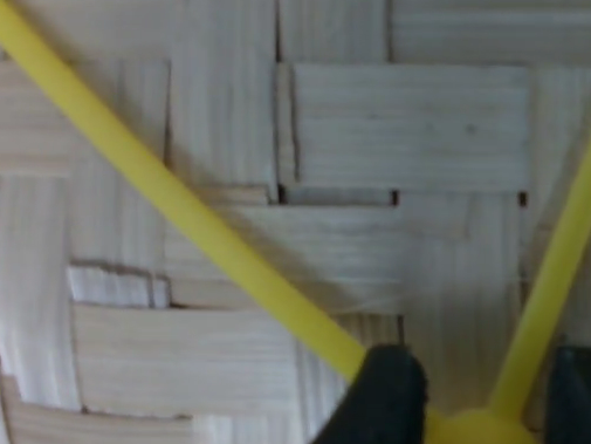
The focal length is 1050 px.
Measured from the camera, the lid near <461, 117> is 0.12 m away.
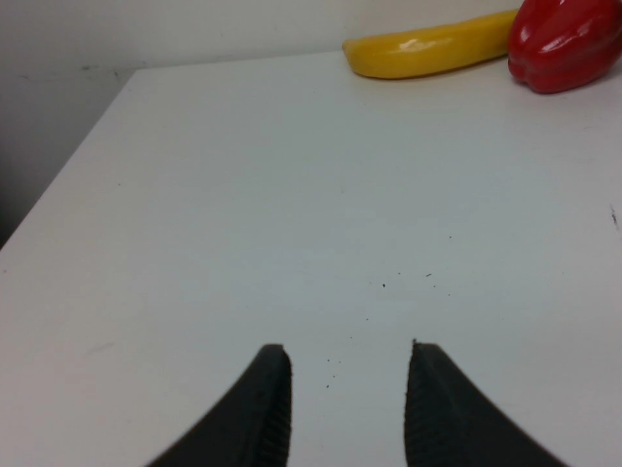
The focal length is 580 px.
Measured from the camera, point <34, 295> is 0.36 m away.
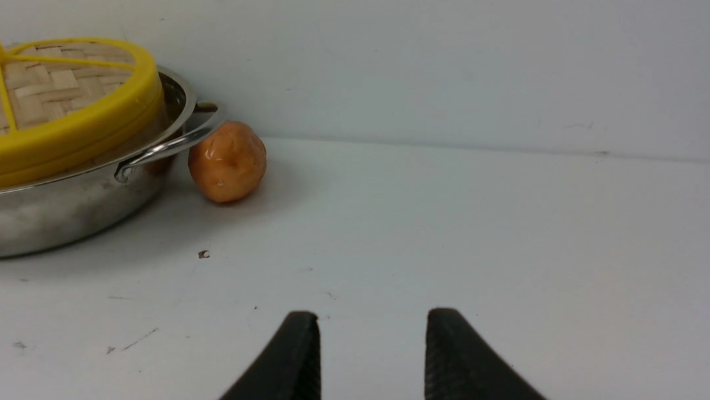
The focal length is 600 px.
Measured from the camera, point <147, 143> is 0.42 m away.
